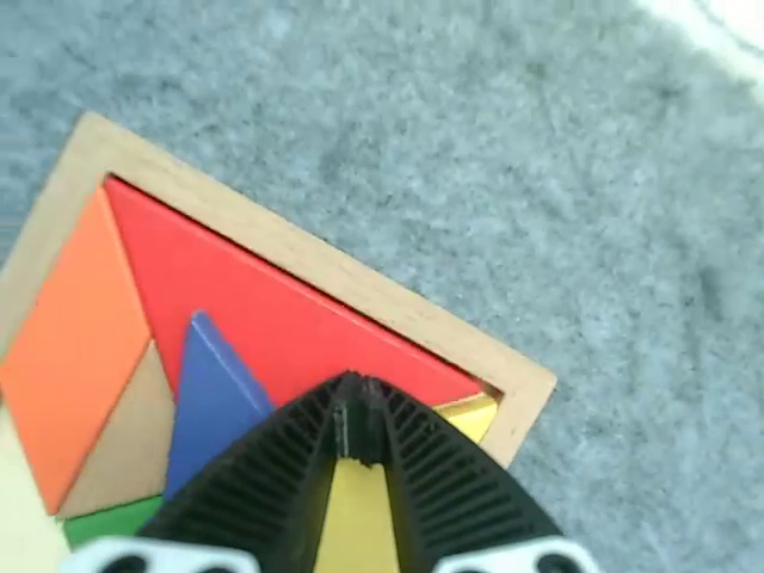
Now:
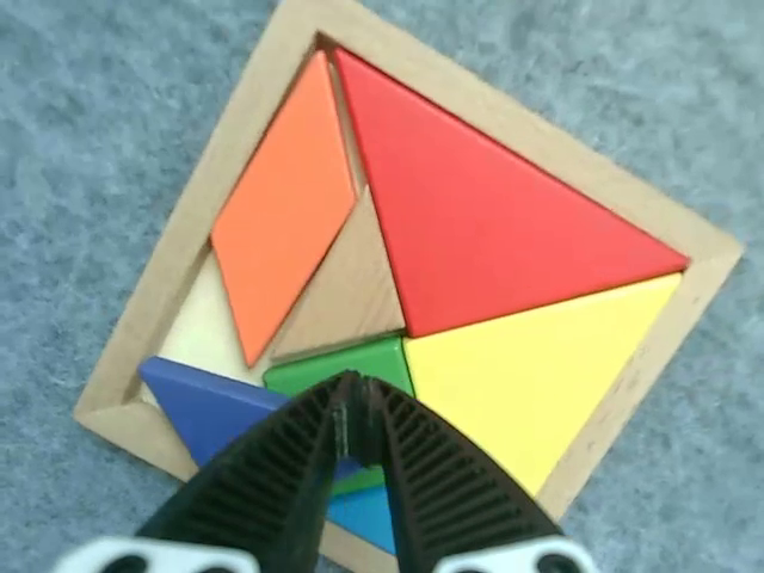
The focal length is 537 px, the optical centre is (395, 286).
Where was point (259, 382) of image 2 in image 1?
[61, 532]
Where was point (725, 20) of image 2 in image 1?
[531, 155]
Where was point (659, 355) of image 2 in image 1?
hidden
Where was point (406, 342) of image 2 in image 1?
hidden
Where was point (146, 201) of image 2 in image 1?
out of view
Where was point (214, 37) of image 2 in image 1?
[11, 173]
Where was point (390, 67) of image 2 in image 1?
[187, 207]
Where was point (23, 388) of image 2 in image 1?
out of view
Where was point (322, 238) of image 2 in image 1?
[116, 382]
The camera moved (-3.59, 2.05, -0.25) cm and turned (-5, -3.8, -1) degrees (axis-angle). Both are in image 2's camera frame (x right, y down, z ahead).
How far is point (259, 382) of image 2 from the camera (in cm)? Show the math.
Match in image 1: (61, 532)
Lens distortion: small
With the camera's turn undone = (61, 532) rotated by (5, 3.8, 1) degrees = (115, 464)
Disparity in x = 115 - 259 = -144 px
Pixels from centre = 115 - 395 = -280 px
Depth = (focal length * move right - pixels from centre * move ahead) / disparity = (537 * (-3.59) - (-280) * (-0.25)) / (-144) = (-1927.83 - 70) / (-144) = -1997.83 / (-144) = 13.9 cm
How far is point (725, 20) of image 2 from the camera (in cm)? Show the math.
Match in image 1: (531, 155)
Lens distortion: small
With the camera's turn undone = (531, 155) rotated by (5, 3.8, 1) degrees = (577, 104)
Disparity in x = 577 - 725 = -148 px
Pixels from centre = 577 - 395 = 182 px
Depth = (focal length * move right - pixels from centre * move ahead) / disparity = (537 * (-3.59) - 182 * (-0.25)) / (-148) = (-1927.83 - (-45.5)) / (-148) = -1882.33 / (-148) = 12.7 cm
